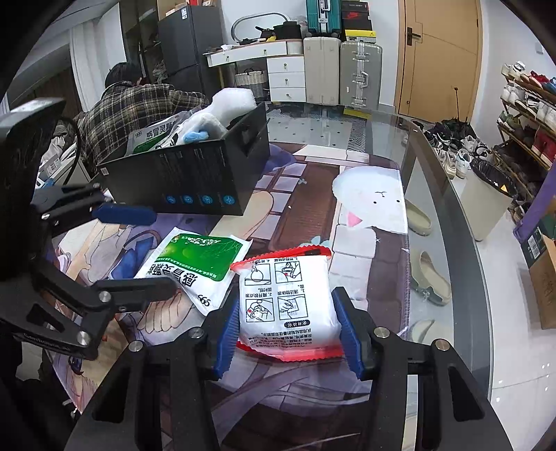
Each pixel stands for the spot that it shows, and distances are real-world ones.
distance from the spot at pixel (407,270) to the spot at pixel (233,316) is roughly 12.4cm
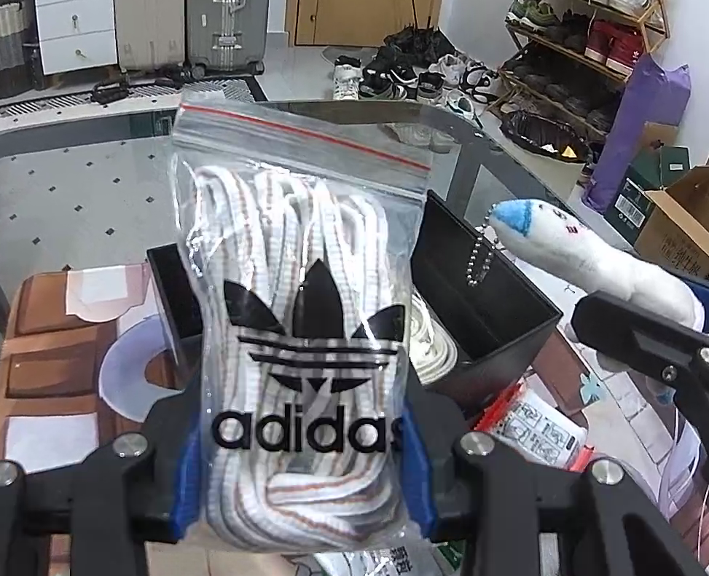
distance from the spot at pixel (639,237) to the spot at pixel (134,14) is roughly 201.6cm
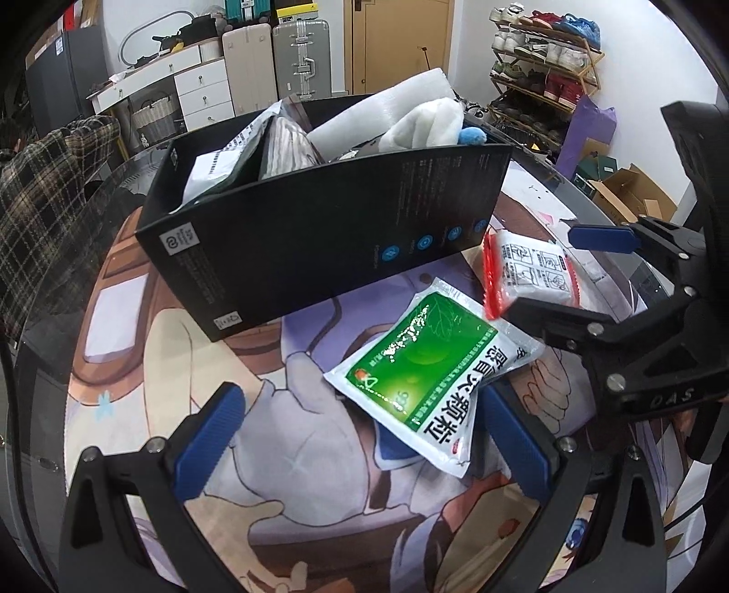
distance from the spot at pixel (350,475) to the spot at pixel (260,349) is roughly 7.1cm
